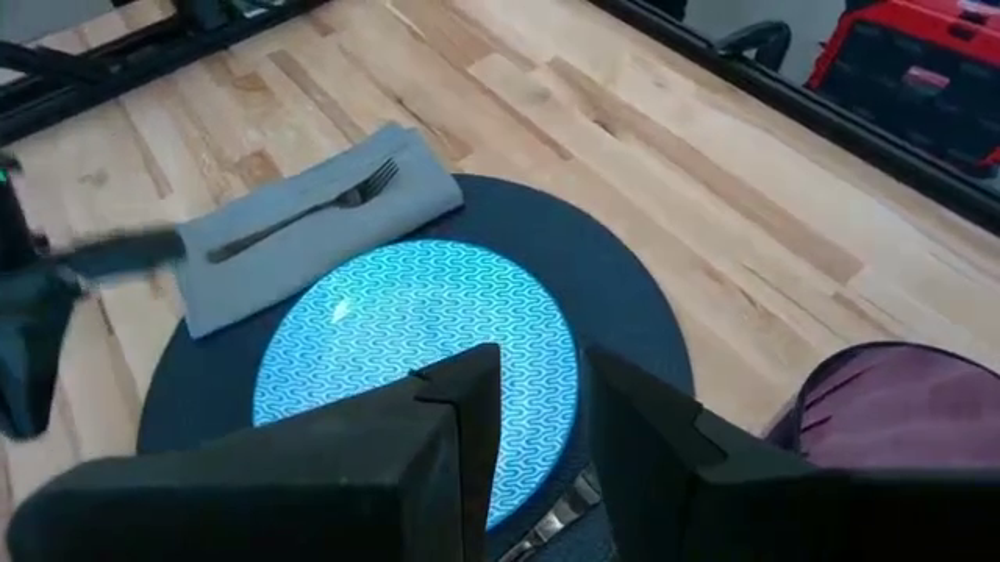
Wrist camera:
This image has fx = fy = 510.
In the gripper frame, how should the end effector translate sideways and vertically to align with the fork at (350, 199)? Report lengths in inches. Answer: 5.5 to the left, 1.3 down
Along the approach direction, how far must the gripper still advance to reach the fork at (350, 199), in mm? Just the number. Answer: 346
